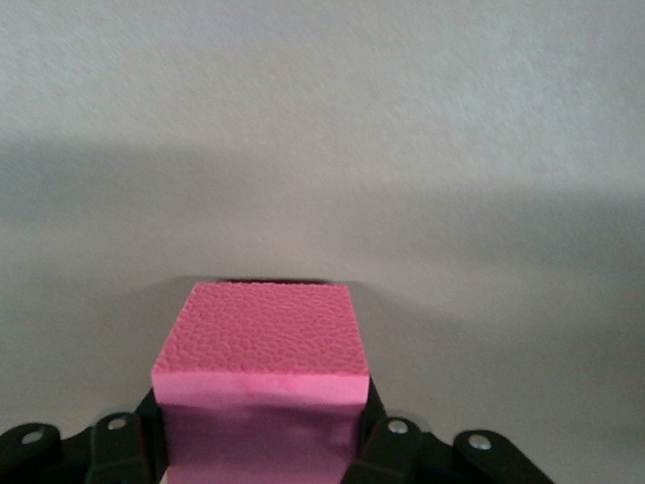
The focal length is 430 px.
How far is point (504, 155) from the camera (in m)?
0.174
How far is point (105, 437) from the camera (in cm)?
10.7
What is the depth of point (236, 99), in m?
0.168
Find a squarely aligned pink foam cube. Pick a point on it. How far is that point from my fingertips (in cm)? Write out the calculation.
Where the fingertips would meet: pixel (268, 397), depth ≈ 16.4 cm
Squarely aligned pink foam cube: pixel (261, 369), depth ≈ 11.9 cm
Ahead = object depth - fingertip depth = 11.9 - 16.4 = -4.5 cm
Right of the fingertips ≈ 0.1 cm
Down from the fingertips ≈ -2.5 cm
Distance = sqrt(ahead^2 + right^2 + down^2) = sqrt((-4.5)^2 + 0.1^2 + (-2.5)^2) = 5.1 cm
